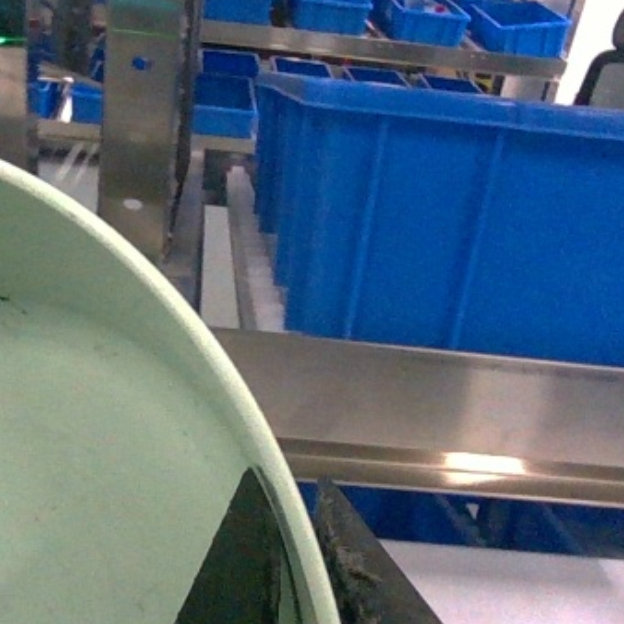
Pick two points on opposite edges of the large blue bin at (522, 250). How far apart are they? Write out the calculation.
Real size ~ 15.4 cm
Opposite edges: (512, 355), (537, 104)
Apparent size = sqrt((537 - 512)**2 + (355 - 104)**2) = 252 px
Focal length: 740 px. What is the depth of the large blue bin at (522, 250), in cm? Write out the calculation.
Depth = focal length * real size / apparent size = 740 * 15.4 / 252 = 45.2 cm
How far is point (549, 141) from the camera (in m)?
0.41
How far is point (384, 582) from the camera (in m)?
0.08
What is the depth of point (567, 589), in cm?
56.7
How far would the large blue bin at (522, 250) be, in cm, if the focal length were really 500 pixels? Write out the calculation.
Depth = focal length * real size / apparent size = 500 * 15.4 / 252 = 30.6 cm
